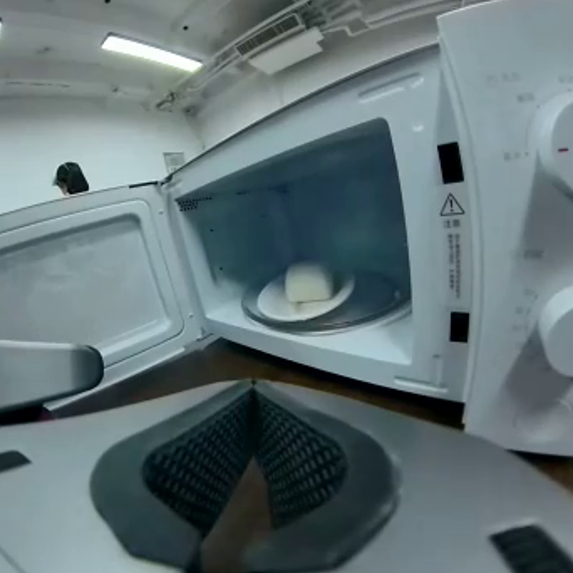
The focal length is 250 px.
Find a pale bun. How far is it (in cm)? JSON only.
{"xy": [307, 285], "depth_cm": 31.3}
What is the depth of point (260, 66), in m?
3.054
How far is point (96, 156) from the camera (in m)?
3.061
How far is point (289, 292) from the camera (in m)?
0.322
